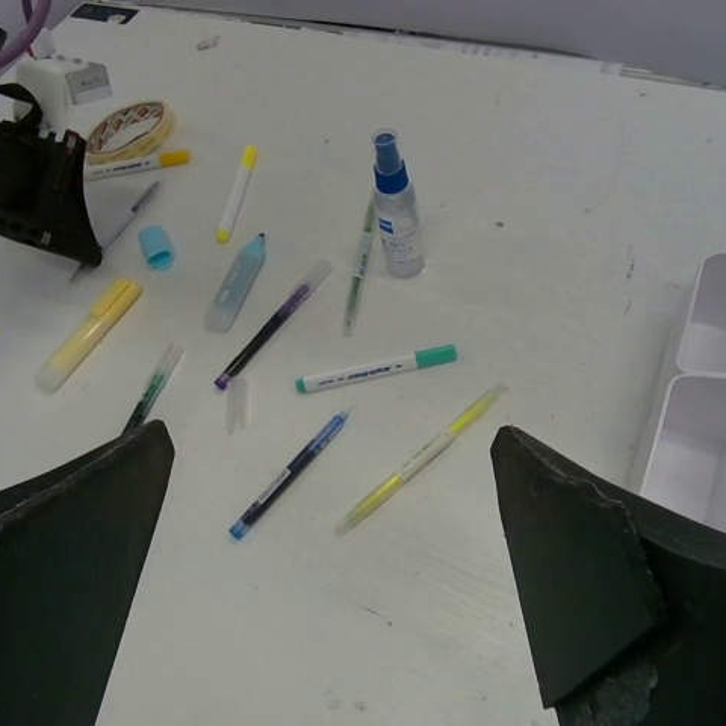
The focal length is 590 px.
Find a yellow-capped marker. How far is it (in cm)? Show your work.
Location: (377, 498)
Opposite edges: (337, 532), (504, 387)
Apparent span = √((504 - 337)² + (532 - 387)²) = 221 px
Actual span ≈ 15.6 cm
Distance = focal length · actual span / apparent span = 590 · 15.6 / 221 = 41.6 cm
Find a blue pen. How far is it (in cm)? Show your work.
Location: (286, 477)
Opposite edges: (232, 536), (350, 408)
Apparent span = √((350 - 232)² + (536 - 408)²) = 174 px
Actual span ≈ 12.2 cm
Distance = focal length · actual span / apparent span = 590 · 12.2 / 174 = 41.4 cm
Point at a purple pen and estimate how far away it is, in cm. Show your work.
Location: (322, 265)
Opposite edges: (217, 387), (327, 262)
Apparent span = √((327 - 217)² + (387 - 262)²) = 167 px
Actual span ≈ 14.3 cm
Distance = focal length · actual span / apparent span = 590 · 14.3 / 167 = 50.5 cm
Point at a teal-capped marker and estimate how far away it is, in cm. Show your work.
Location: (434, 356)
Opposite edges: (296, 386), (456, 352)
Apparent span = √((456 - 296)² + (386 - 352)²) = 164 px
Actual span ≈ 12.3 cm
Distance = focal length · actual span / apparent span = 590 · 12.3 / 164 = 44.2 cm
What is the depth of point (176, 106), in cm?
67.2
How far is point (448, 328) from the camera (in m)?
0.461
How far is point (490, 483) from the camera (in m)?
0.395
